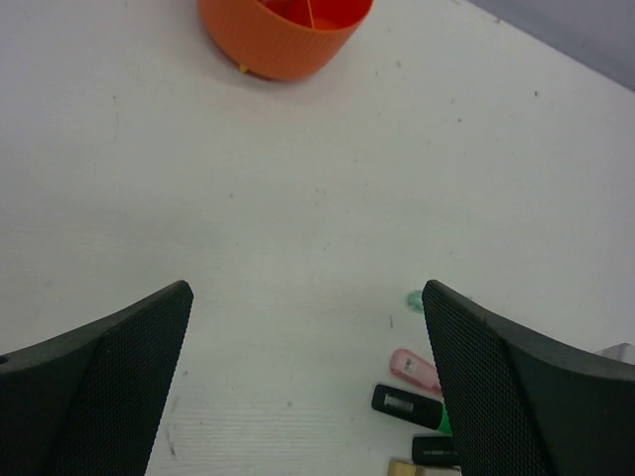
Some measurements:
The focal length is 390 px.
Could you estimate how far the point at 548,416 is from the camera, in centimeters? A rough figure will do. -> approximately 7 centimeters
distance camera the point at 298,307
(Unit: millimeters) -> approximately 352 millimeters
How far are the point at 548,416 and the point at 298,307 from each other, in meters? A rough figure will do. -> approximately 0.29 meters
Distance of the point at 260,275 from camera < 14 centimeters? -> no
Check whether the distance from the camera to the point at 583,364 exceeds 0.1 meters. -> no
